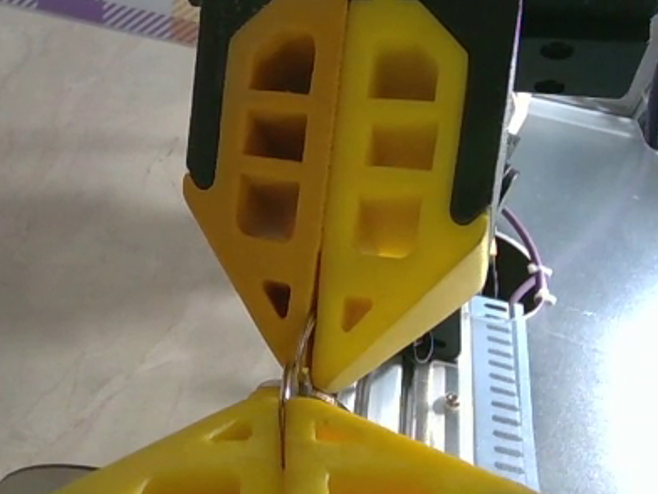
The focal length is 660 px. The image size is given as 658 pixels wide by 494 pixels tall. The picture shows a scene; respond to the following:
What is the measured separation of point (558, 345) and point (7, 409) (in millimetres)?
384

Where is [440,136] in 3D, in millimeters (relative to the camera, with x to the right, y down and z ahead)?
(17, -17, 100)

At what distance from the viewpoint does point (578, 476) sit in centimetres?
44.4

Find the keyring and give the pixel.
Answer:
[291,383]

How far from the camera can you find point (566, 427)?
1.530 ft

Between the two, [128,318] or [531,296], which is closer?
[128,318]

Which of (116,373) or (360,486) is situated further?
(116,373)

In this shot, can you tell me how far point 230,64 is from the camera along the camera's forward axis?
0.108m

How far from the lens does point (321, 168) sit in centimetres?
10.4

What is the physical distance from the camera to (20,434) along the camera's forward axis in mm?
384

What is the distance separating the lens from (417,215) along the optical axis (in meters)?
0.103

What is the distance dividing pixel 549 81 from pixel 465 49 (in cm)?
6.1

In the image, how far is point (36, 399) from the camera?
0.401 m

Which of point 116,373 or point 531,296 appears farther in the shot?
point 531,296

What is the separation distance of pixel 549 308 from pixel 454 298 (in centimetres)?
45.7

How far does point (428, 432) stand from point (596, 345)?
0.540 feet

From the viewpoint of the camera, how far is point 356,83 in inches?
4.03

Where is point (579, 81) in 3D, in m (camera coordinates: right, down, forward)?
(0.056, -0.037, 0.149)
